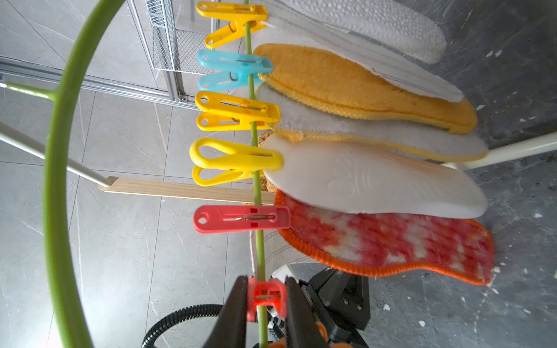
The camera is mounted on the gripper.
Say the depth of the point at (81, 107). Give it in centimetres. 67.7 cm
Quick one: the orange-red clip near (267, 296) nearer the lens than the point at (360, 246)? yes
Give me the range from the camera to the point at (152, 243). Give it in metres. 0.685 m
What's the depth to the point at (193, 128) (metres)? 0.785 m
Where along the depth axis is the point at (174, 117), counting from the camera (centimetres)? 76.8 cm
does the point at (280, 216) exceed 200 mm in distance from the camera no
